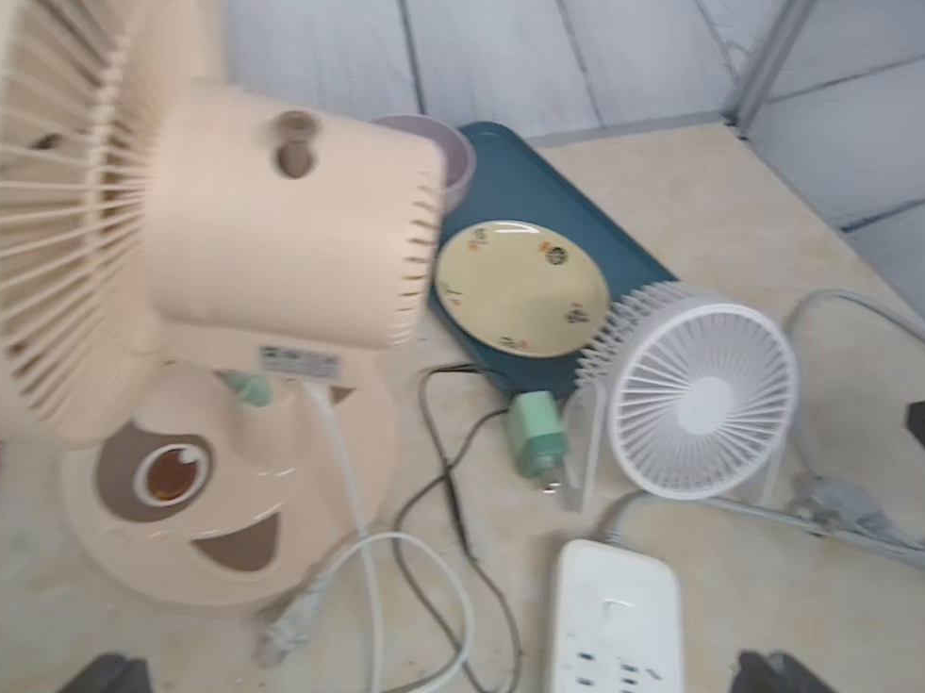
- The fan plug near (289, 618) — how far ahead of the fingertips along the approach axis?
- I'd say 0.178 m.
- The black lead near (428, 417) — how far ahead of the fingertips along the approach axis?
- I'd say 0.299 m.
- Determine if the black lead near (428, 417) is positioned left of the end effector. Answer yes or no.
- no
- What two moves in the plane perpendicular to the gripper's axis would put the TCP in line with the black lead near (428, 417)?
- You'd move 0.015 m to the right and 0.192 m down.
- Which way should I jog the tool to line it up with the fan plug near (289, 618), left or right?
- It's left for the fan plug near (289, 618).
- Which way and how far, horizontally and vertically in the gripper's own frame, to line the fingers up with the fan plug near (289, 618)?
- In the tool frame, pointing the fingers straight at the fan plug near (289, 618) calls for a shift of 0.067 m to the left and 0.229 m down.
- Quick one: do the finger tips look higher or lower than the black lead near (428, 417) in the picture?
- The finger tips are lower in the picture.
